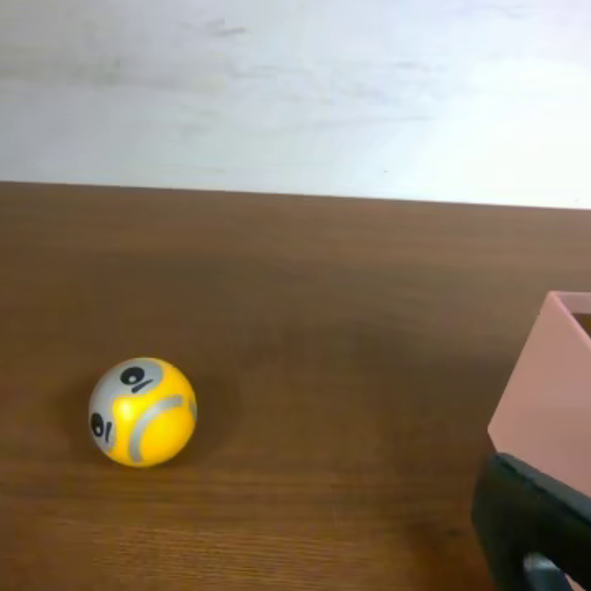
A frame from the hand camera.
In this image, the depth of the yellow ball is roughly 27.4 centimeters.
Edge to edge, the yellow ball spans 5.7 centimeters.
